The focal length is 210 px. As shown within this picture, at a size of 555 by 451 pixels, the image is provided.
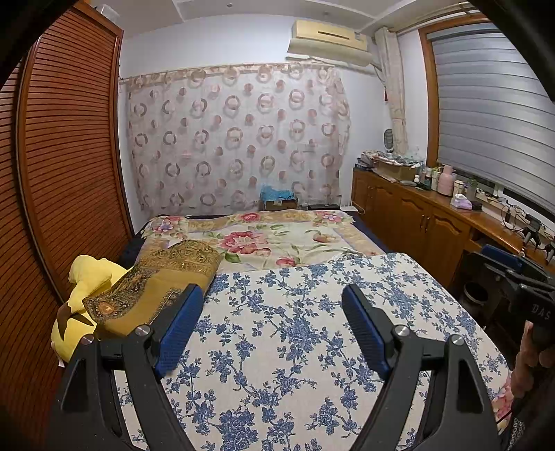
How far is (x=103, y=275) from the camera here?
470 mm

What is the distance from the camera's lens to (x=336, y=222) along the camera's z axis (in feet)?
4.656

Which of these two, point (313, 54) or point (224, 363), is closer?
point (224, 363)

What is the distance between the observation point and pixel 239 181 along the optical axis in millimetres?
2086

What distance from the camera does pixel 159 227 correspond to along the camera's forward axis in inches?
49.55

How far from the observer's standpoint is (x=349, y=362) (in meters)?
0.258

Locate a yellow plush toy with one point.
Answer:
(87, 278)

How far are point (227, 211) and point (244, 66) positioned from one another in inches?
59.74

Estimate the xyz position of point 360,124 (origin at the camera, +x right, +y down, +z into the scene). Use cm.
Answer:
(98.6, -119.1, 198.8)

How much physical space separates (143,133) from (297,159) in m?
1.609

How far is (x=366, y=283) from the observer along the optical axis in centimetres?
41.8

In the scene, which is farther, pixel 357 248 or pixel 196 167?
pixel 196 167

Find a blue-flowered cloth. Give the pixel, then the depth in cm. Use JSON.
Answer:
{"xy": [295, 347], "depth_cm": 29.1}

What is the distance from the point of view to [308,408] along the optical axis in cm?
19.8

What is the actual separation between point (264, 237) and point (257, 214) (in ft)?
1.098

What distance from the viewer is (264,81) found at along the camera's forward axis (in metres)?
1.686

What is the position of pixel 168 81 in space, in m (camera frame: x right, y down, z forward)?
(-0.992, -1.463, 1.505)

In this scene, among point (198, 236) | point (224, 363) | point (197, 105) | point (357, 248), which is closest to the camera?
point (224, 363)

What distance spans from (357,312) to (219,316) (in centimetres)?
30.7
